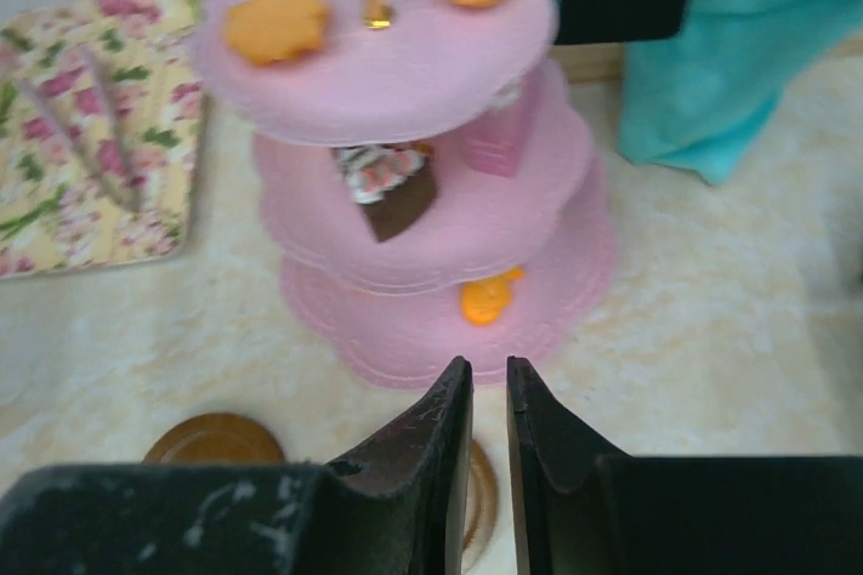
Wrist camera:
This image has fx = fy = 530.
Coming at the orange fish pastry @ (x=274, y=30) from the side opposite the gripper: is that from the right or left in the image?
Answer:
left
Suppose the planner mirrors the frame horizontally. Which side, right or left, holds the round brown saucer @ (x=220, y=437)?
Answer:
right
